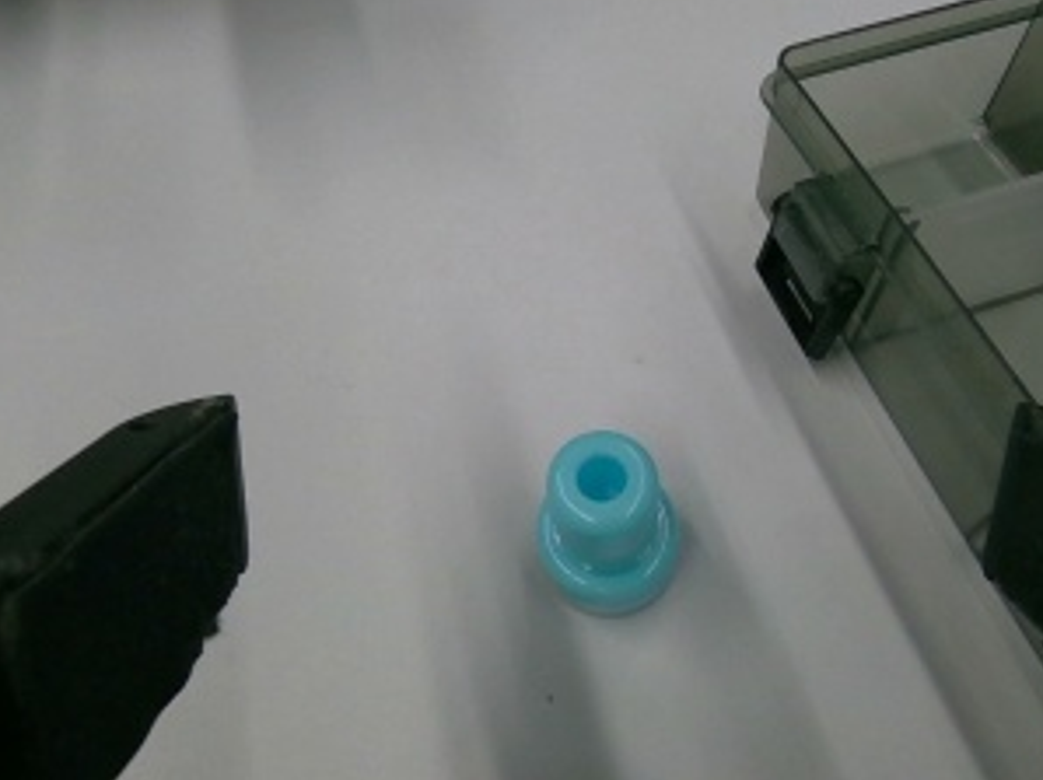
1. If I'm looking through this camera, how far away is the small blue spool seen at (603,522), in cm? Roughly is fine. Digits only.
12
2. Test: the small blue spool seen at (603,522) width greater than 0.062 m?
no
